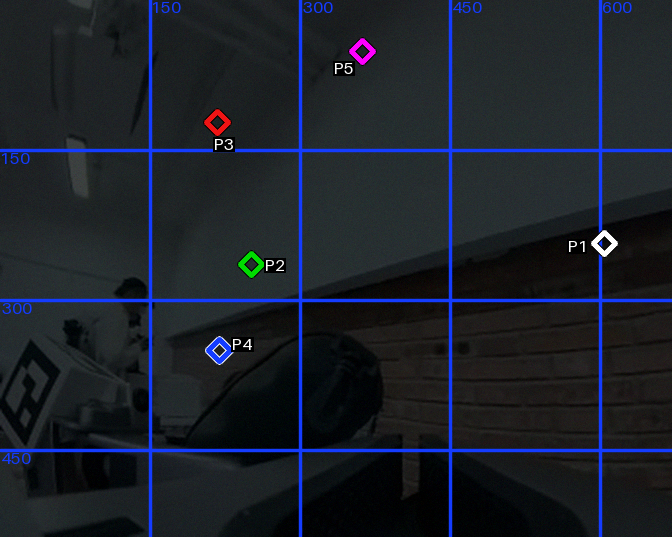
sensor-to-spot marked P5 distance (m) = 1.45
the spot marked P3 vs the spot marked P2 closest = spot marked P2
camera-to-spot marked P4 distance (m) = 2.28
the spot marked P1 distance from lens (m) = 0.48
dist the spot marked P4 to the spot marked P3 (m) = 2.05
